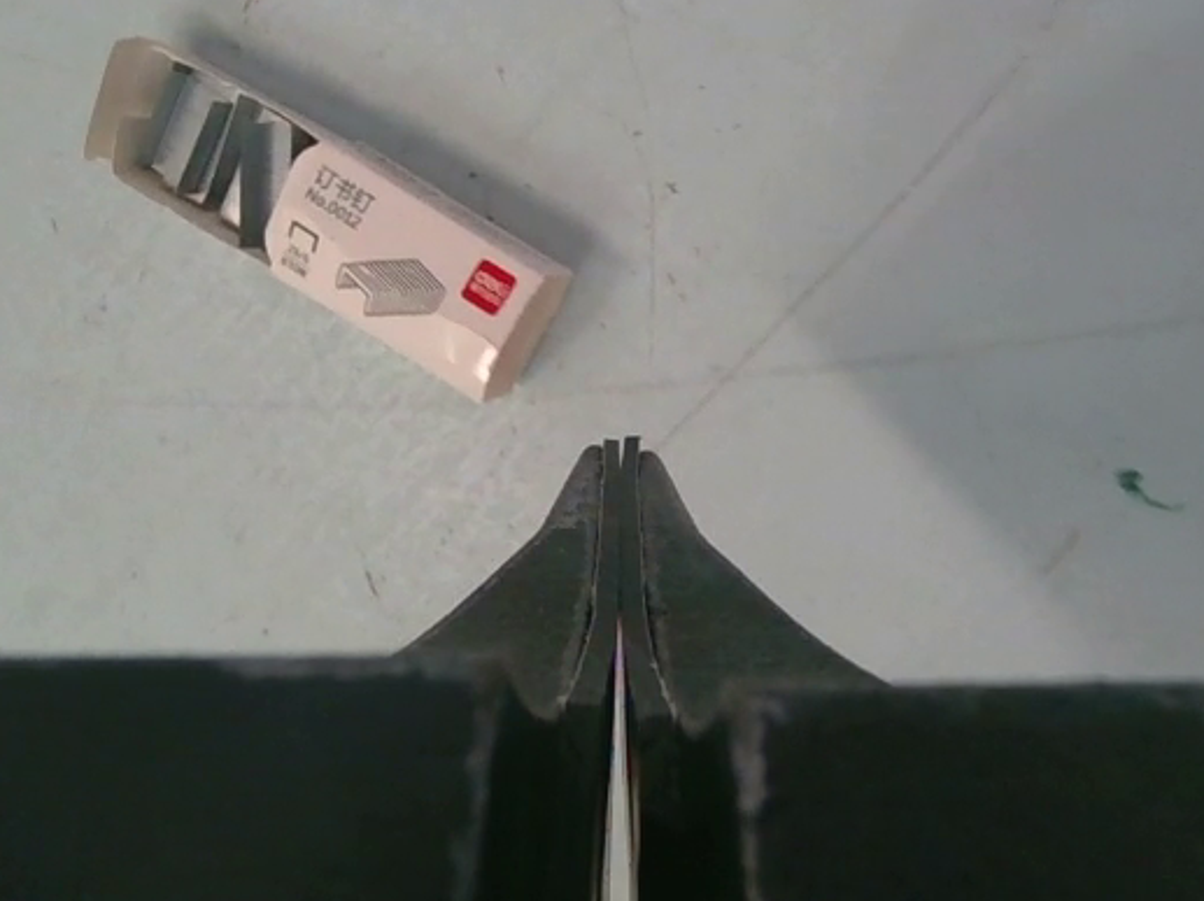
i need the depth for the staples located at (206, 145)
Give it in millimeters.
Maybe 209 millimeters.
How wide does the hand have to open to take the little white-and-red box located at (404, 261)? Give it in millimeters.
31 millimeters, roughly.
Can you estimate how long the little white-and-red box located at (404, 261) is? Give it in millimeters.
Roughly 106 millimeters at its longest.
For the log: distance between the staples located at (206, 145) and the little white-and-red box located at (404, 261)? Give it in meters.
Close to 0.056 meters.
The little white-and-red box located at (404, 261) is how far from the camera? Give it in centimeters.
19.1 centimeters from the camera.
